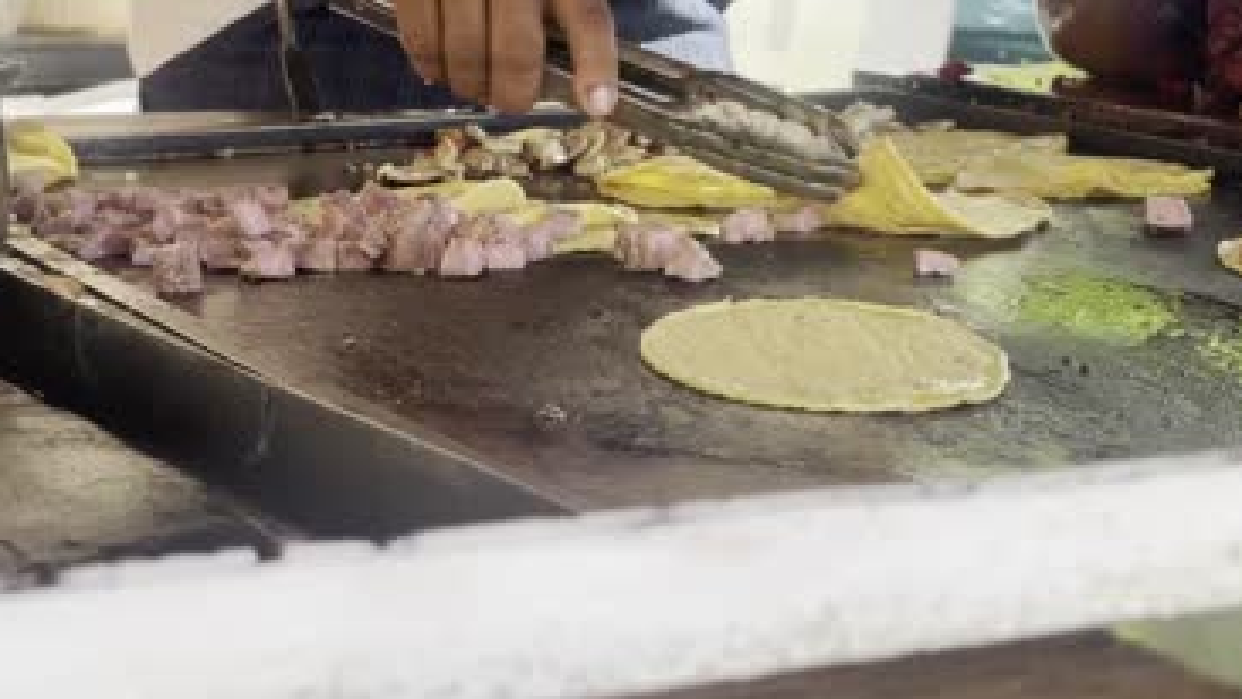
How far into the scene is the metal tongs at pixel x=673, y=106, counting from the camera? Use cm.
128.7

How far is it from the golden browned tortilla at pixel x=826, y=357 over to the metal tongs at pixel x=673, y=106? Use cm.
22.5

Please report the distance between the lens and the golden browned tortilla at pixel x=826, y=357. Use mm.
1098

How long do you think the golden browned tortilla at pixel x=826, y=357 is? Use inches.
5.5

